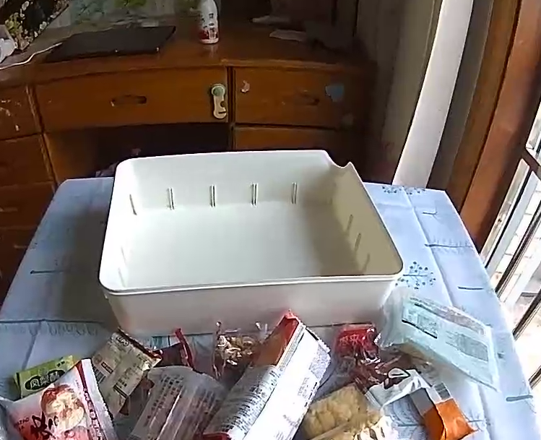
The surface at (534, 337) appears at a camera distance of 52.2 in.
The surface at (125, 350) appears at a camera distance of 16.5 in.
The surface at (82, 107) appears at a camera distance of 40.8 in.
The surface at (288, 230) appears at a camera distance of 24.6 in.
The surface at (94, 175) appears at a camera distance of 58.2 in.
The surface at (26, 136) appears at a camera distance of 41.8 in.
